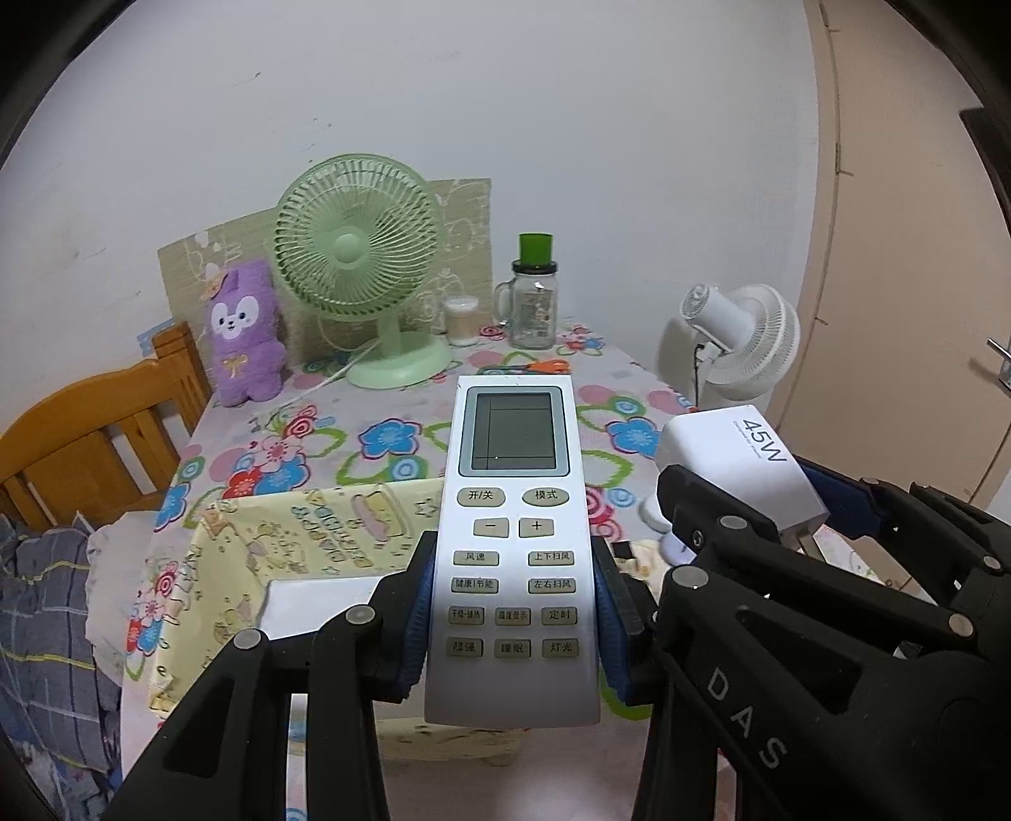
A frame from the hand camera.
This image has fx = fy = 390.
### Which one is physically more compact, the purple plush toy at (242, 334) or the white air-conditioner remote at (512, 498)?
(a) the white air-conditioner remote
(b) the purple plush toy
a

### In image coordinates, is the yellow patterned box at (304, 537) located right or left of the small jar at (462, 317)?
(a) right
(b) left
b

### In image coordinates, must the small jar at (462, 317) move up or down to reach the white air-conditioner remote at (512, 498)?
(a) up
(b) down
b

